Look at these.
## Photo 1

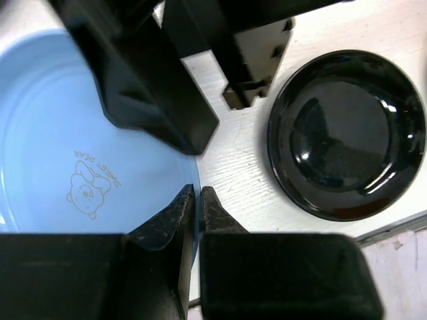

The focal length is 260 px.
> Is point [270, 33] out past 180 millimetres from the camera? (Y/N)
N
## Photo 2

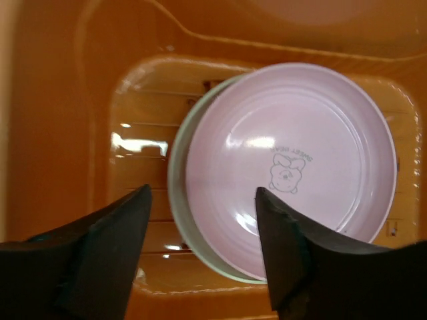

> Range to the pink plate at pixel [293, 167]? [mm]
around 227 millimetres
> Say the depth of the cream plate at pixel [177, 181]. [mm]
around 212 millimetres
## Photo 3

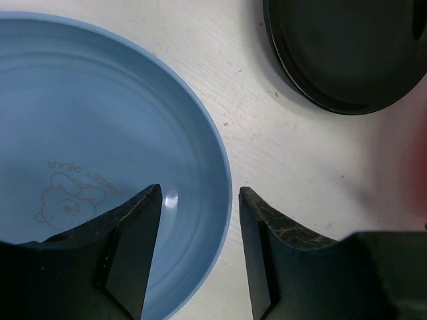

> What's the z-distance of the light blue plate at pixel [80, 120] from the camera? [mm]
around 155 millimetres
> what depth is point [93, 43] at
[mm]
around 141 millimetres
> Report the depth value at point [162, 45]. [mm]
around 160 millimetres
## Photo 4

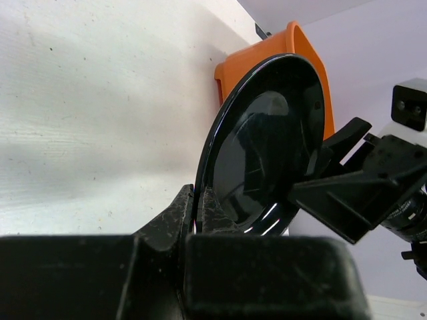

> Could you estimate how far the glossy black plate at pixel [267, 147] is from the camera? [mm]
around 210 millimetres
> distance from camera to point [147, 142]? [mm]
around 366 millimetres
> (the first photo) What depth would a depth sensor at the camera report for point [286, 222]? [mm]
around 246 millimetres
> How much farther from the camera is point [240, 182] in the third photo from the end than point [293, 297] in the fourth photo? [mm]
191 millimetres
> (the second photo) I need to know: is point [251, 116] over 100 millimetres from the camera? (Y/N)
Y
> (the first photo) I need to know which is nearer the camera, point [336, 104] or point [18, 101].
point [18, 101]
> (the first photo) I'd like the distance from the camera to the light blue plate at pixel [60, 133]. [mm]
around 188 millimetres
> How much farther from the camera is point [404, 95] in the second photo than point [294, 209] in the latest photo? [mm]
58 millimetres
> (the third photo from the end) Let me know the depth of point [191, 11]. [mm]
around 178 millimetres
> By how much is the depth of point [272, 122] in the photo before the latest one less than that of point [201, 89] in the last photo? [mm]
300 millimetres
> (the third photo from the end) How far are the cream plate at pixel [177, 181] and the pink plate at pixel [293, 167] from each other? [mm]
around 101 millimetres
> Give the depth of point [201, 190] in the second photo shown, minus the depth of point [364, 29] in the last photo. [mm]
-562 millimetres
